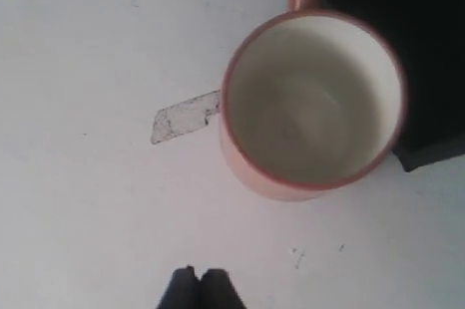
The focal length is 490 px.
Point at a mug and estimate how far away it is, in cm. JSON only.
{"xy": [315, 95], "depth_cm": 29.6}
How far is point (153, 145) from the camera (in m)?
0.312
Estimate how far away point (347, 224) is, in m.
0.297
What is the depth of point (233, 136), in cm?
21.5
